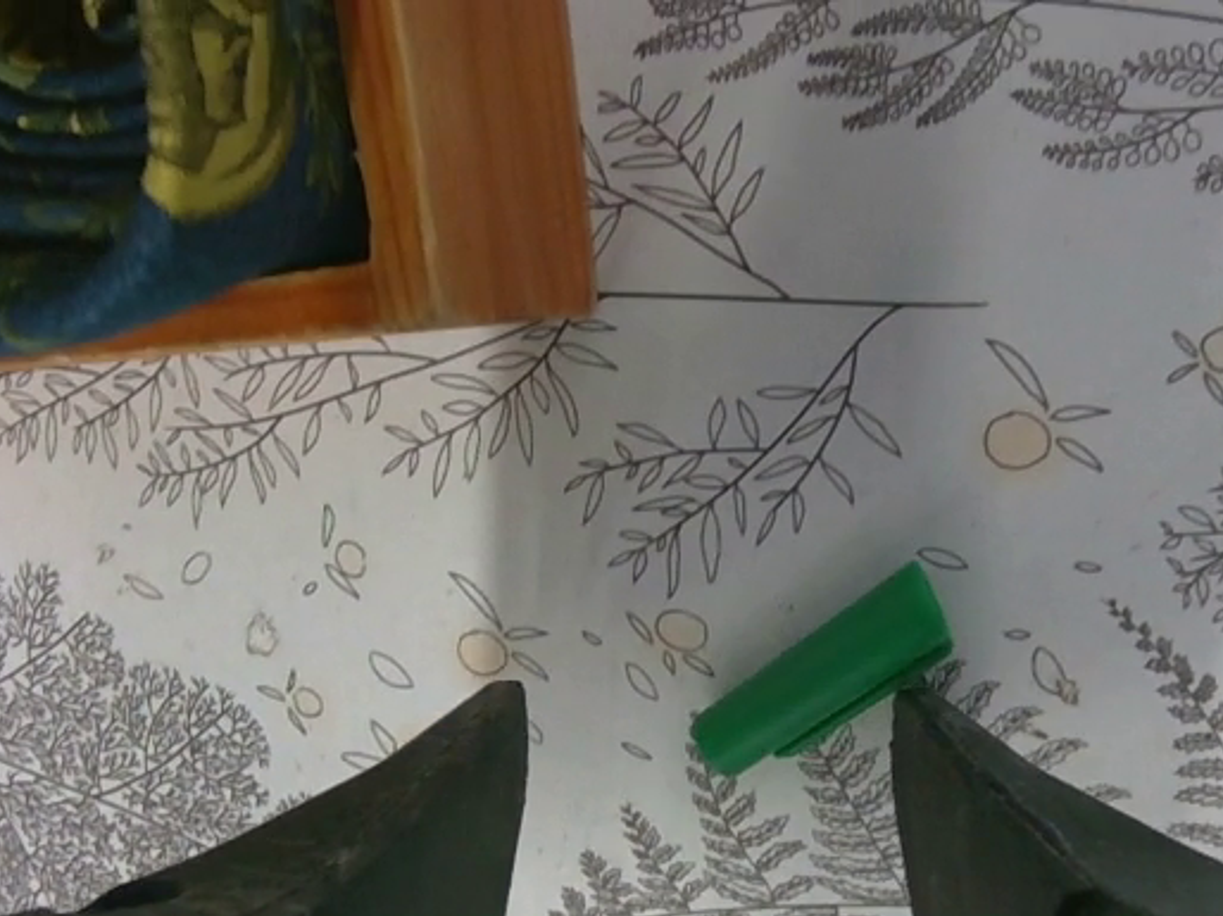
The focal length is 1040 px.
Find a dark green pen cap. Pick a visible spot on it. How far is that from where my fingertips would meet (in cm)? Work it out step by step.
Where the fingertips would meet: at (707, 704), depth ≈ 14.9 cm
Dark green pen cap: at (869, 653), depth ≈ 14.5 cm
Ahead = object depth - fingertip depth = 14.5 - 14.9 = -0.4 cm
Right of the fingertips ≈ 2.3 cm
Down from the fingertips ≈ -0.8 cm
Total distance = sqrt(ahead^2 + right^2 + down^2) = sqrt((-0.4)^2 + 2.3^2 + (-0.8)^2) = 2.5 cm
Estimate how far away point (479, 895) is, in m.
0.12
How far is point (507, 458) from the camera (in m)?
0.16
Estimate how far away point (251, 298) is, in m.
0.10
